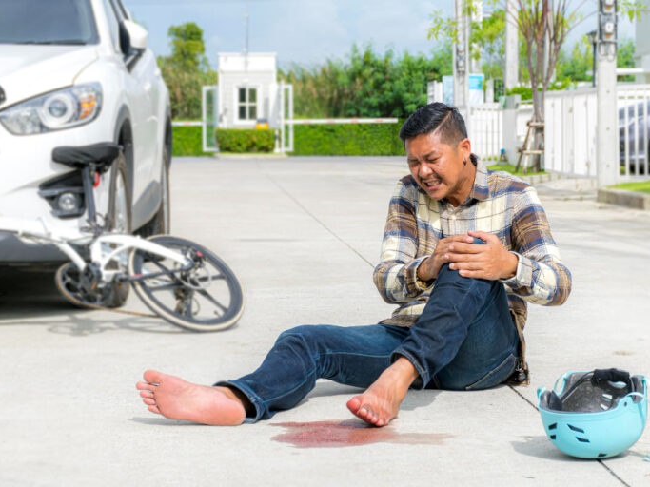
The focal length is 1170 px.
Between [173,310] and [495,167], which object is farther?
[495,167]

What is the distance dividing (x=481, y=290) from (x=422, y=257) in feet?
1.22

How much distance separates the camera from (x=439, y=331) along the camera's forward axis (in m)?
3.92

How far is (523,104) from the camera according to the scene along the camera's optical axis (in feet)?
79.4

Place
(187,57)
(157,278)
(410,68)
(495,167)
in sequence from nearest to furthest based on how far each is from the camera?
(157,278), (495,167), (410,68), (187,57)

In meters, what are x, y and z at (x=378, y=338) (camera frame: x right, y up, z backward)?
(0.20, -0.36, -4.38)

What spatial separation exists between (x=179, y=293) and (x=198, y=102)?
1550 inches

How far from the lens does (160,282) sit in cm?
602

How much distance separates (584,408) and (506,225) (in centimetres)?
91

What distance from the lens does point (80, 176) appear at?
619 cm

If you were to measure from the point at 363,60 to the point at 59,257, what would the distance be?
37988 millimetres

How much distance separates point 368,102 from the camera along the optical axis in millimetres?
42512

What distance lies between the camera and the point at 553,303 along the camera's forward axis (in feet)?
13.6

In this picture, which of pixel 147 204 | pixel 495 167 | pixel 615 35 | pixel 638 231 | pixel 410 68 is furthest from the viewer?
pixel 410 68

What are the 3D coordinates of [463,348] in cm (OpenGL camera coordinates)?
(50, -38, -422)

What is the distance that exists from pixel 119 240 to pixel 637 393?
10.4 feet

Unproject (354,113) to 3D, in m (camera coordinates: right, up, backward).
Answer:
(1.08, 4.77, -42.82)

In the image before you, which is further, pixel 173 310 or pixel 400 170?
pixel 400 170

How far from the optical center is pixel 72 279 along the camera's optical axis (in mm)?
6217

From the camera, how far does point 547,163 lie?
19.1 m

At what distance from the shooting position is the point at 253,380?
4.05m

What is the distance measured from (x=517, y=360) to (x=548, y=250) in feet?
1.65

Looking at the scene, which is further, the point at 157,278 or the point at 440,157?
the point at 157,278
